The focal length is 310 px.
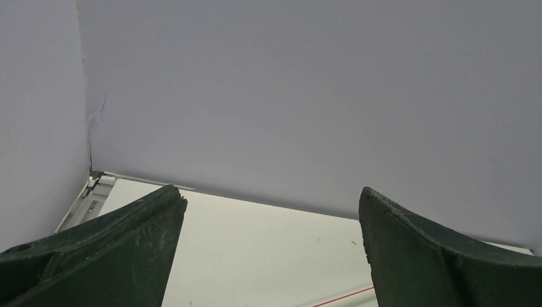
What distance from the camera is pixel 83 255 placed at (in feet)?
0.250

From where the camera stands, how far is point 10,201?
400 mm

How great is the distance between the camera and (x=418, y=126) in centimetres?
59.1

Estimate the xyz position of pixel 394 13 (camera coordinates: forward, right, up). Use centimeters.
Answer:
(46.3, 18.7, 21.3)

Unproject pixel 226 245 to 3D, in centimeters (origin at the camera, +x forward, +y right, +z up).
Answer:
(59.1, -8.5, -17.5)

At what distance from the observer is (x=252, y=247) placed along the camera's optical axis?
0.603 meters

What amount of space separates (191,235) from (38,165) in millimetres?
268

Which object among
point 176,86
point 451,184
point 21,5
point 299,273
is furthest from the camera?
point 451,184

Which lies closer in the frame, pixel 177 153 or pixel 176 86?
pixel 176 86

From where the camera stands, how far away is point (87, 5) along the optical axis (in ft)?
1.503

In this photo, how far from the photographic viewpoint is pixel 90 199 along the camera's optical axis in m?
0.597

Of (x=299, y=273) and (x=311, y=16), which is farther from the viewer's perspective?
(x=299, y=273)

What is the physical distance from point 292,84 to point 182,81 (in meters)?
0.188

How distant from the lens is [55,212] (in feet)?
1.724

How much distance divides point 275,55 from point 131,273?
45.4cm

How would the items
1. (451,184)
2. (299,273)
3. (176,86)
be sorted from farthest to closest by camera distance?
(451,184) → (299,273) → (176,86)

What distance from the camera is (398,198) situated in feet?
2.347

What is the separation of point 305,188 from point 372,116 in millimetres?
219

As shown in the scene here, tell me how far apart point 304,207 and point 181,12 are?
476 millimetres

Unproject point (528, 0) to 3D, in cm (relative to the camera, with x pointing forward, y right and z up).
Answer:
(45.5, 38.9, 23.1)

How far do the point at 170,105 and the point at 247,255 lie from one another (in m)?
0.313

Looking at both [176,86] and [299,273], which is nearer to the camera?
[176,86]

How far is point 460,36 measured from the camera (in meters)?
0.486
